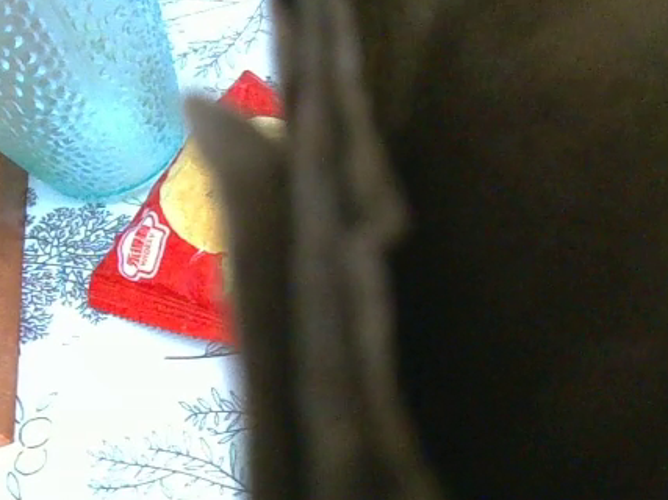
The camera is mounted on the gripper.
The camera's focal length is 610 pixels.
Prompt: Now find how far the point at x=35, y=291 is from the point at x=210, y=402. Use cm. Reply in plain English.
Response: The distance is about 7.3 cm.

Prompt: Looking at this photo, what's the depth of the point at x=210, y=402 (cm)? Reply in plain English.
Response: The depth is 17.9 cm.

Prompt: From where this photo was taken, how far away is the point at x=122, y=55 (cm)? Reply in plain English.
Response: It's roughly 17.7 cm from the lens.

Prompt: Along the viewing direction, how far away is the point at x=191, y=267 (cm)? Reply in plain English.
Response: Maybe 18.2 cm.

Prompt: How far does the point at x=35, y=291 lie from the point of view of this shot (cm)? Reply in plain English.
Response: Around 20.6 cm.

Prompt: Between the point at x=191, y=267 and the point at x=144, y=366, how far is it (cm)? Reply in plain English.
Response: About 3.4 cm.

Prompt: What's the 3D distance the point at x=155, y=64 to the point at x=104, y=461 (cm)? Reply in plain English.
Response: My estimate is 11.8 cm.

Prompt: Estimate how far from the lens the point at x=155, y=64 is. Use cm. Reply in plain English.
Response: Roughly 19.3 cm from the viewpoint.

